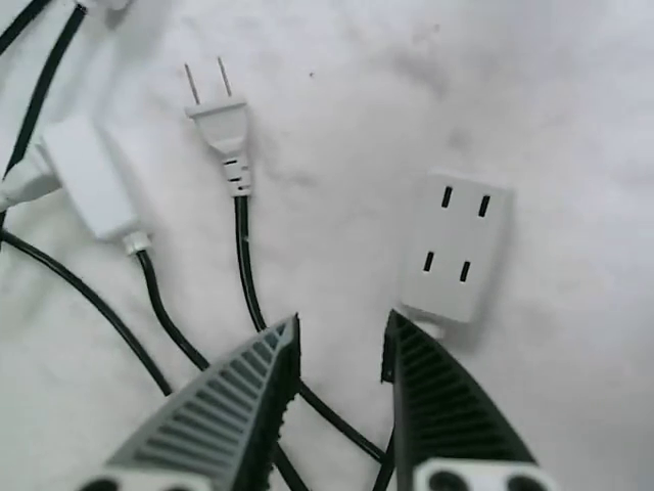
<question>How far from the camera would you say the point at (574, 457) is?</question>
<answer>15.7 centimetres</answer>
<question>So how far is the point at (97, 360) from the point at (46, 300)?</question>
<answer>3.4 centimetres</answer>
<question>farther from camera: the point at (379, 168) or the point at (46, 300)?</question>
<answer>the point at (46, 300)</answer>
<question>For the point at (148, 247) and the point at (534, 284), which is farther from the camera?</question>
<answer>the point at (148, 247)</answer>
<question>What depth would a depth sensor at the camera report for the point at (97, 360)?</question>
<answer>19.6 centimetres</answer>
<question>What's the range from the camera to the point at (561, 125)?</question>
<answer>14.8 centimetres</answer>
